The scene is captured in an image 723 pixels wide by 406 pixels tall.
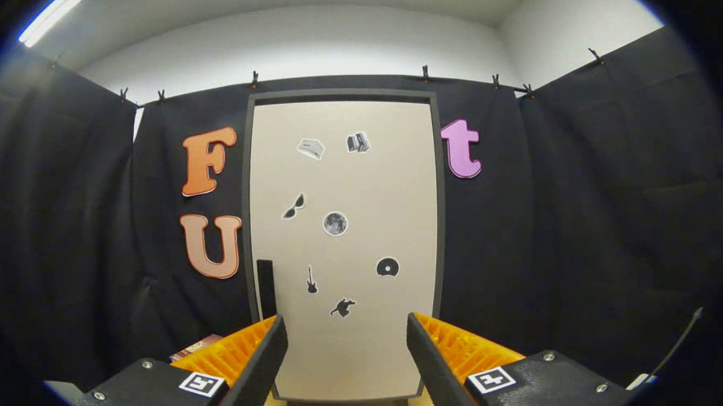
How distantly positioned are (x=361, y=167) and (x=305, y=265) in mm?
225

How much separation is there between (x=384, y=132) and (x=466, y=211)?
26.68 inches

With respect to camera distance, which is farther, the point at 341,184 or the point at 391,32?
the point at 391,32

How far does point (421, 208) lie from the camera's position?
47.7cm

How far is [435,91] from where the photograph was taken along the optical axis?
103.8 centimetres

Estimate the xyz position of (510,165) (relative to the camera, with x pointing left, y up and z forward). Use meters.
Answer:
(-0.648, 0.190, 1.019)

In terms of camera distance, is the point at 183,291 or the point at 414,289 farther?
the point at 183,291

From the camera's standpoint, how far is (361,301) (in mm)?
462

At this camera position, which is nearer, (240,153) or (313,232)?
(313,232)

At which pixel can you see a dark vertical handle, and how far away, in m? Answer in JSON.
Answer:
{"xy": [266, 287], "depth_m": 0.441}

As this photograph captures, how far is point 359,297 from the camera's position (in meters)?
0.46

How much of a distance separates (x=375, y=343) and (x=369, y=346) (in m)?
0.01

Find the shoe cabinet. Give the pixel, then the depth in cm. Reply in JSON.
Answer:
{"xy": [343, 246], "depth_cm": 46.3}

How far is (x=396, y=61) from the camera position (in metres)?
1.15

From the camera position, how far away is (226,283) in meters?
0.88

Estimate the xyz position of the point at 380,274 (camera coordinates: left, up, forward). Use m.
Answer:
(-0.036, -0.148, 0.467)

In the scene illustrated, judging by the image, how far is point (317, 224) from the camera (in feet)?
1.51

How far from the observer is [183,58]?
1037mm

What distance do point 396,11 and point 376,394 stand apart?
6.489ft
